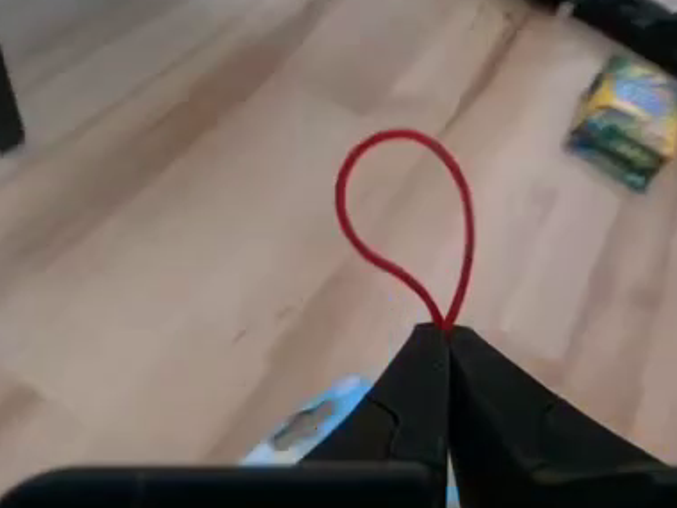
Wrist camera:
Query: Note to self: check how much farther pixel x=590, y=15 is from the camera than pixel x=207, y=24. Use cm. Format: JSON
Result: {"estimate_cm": 11.4}
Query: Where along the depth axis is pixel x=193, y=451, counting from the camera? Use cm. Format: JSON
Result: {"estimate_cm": 25.3}
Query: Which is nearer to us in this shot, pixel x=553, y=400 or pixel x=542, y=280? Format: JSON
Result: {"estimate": "pixel x=553, y=400"}
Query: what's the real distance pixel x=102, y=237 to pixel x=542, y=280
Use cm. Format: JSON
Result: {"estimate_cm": 24.8}
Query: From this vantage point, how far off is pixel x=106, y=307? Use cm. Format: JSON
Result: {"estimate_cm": 28.0}
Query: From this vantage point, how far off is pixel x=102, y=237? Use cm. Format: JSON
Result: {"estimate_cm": 29.8}
